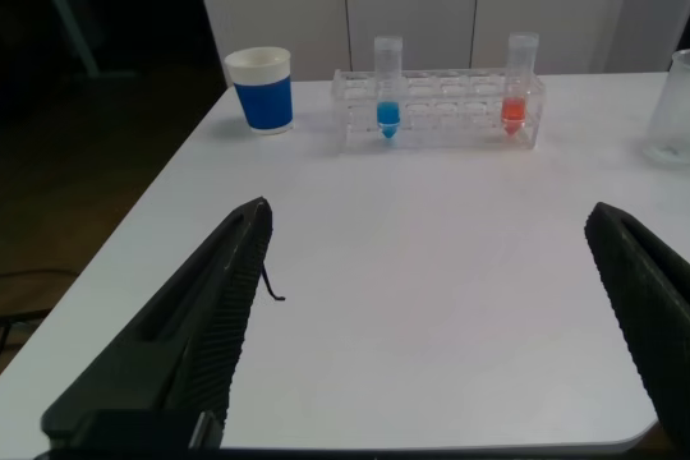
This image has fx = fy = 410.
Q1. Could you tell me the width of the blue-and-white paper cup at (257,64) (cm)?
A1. 6.4 cm

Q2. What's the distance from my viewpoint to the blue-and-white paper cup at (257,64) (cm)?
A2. 51.9 cm

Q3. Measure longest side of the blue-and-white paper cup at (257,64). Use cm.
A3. 10.8 cm

